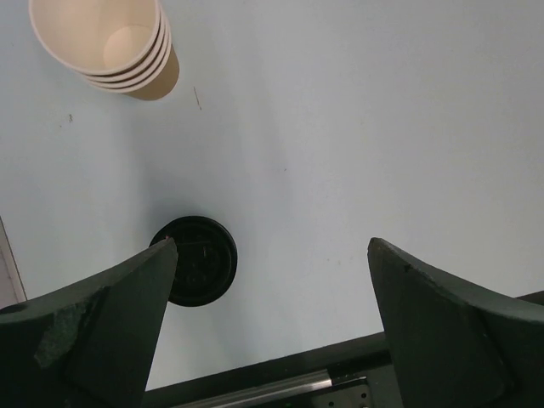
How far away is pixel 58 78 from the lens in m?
0.35

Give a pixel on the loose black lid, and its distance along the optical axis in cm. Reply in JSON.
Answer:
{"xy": [199, 259], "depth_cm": 35.0}

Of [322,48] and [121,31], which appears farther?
[322,48]

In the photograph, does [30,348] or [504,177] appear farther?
[504,177]

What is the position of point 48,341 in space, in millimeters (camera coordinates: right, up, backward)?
(-46, -27, -66)

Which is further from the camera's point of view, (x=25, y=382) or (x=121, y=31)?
(x=121, y=31)

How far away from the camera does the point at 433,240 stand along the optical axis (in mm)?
390

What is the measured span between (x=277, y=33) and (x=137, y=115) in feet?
0.58

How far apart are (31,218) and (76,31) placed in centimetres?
21.1

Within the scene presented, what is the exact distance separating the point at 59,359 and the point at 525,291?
0.49 m

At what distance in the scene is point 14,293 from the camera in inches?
14.65

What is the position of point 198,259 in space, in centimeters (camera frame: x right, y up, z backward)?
(-8.0, -5.6, -35.0)

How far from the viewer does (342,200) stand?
0.38 meters

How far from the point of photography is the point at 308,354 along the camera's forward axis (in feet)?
1.31

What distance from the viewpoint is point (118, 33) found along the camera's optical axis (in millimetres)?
312

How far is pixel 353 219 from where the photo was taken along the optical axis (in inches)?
15.07

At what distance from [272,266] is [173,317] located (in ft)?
0.42

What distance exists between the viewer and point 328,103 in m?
0.37
